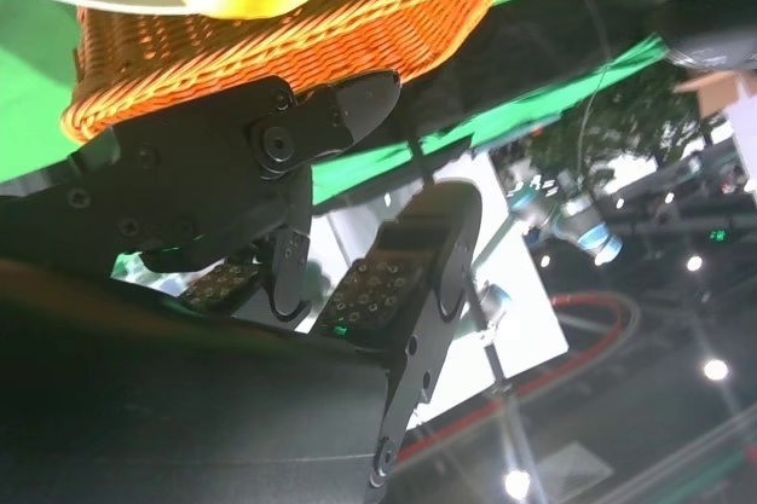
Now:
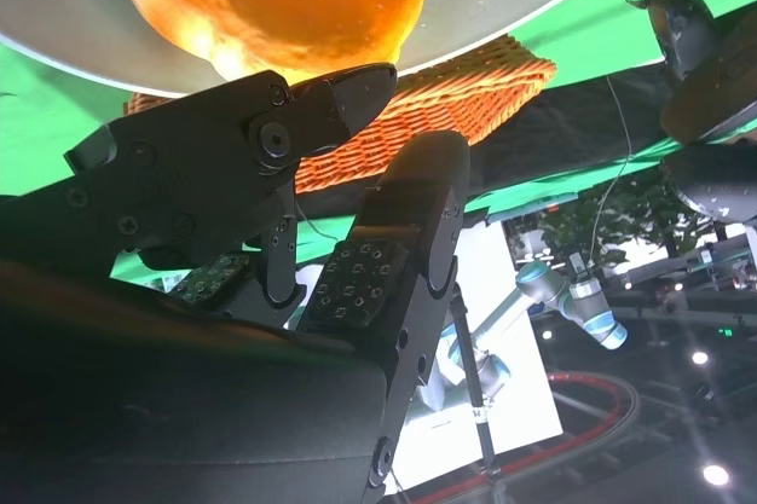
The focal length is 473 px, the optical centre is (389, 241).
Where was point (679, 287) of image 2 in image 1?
[669, 198]
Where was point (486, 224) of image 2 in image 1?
[472, 155]
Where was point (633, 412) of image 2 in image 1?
[634, 324]
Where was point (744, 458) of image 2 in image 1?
[742, 351]
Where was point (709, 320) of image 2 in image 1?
[701, 226]
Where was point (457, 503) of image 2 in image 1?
[476, 429]
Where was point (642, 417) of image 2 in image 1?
[643, 327]
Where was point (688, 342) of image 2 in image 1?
[682, 250]
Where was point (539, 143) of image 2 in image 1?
[515, 61]
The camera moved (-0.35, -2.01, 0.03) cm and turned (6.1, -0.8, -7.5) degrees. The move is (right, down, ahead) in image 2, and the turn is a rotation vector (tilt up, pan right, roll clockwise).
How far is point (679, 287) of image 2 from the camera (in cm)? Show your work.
In image 1: (669, 198)
Lens distortion: small
With the camera's turn undone = (669, 198) rotated by (-6.1, 0.8, 7.5) degrees = (678, 286)
Disparity in x = 678 - 679 = -1 px, too small to triangulate
Depth by eye ≈ 435.3 cm
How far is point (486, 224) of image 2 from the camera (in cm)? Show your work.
In image 1: (472, 155)
Lens distortion: small
With the camera's turn undone = (472, 155) rotated by (-6.1, 0.8, 7.5) degrees = (485, 218)
Disparity in y = 218 - 224 = -6 px, too small to triangulate
Depth by eye ≈ 178.8 cm
